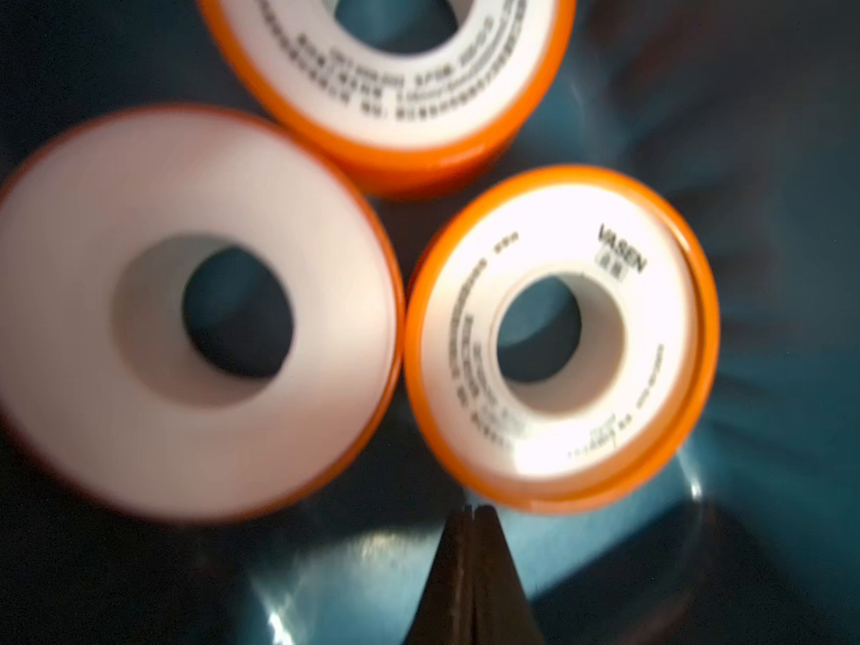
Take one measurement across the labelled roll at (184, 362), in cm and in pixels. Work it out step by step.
Actual size ≈ 6.9 cm
Edges: (184, 106), (184, 521)
Size in the image = 521 − 106 = 415 px
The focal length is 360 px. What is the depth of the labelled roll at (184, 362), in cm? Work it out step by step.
Distance from the camera = focal length × actual size / size in the image = 360 × 6.9 / 415 = 6.0 cm
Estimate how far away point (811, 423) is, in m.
0.080
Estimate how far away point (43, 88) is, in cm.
7.8
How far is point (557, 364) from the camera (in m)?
0.106
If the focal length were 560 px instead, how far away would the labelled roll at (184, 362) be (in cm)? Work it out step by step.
Distance from the camera = focal length × actual size / size in the image = 560 × 6.9 / 415 = 9.3 cm
